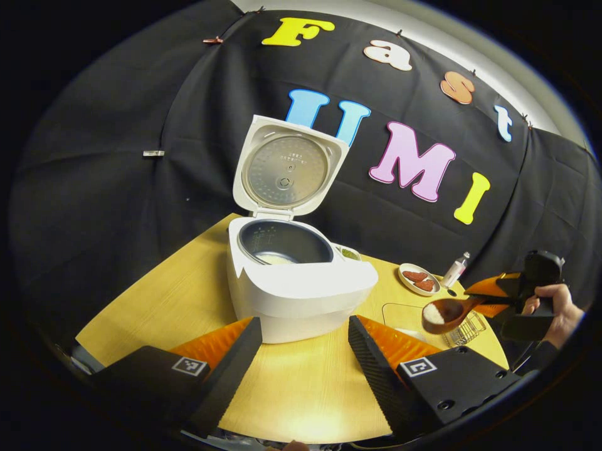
> The surface at <293, 158> — depth, in metres? A rough figure will do. Leave out the unit.
0.42
> The surface at <340, 333> — depth, in metres? A rough figure will do. Leave out the unit.
0.37
> The surface at <219, 354> — depth, in metres? A rough figure will do. Leave out the unit.
0.08
> The surface at <176, 205> — depth, in metres? A rough figure will do. Leave out the unit.
0.80
